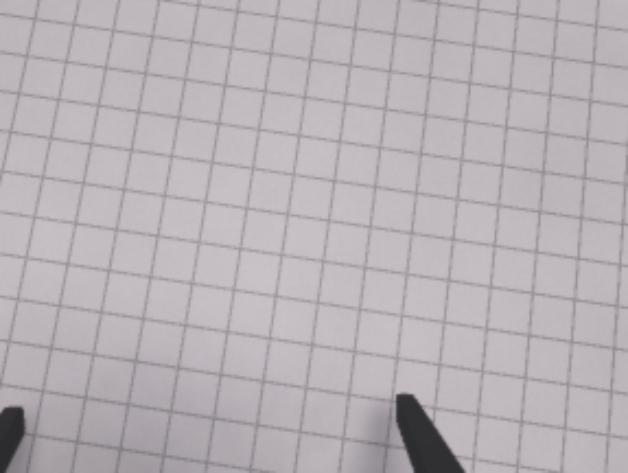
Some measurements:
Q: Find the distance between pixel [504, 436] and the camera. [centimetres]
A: Maybe 17.7 centimetres.
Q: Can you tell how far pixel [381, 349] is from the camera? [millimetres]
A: Roughly 178 millimetres from the viewpoint.
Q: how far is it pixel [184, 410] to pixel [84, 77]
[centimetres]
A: The distance is about 7.6 centimetres.
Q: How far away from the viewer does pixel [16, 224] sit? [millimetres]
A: I'd say 176 millimetres.
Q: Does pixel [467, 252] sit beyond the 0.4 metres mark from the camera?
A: No
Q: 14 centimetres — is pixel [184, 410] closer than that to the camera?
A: No
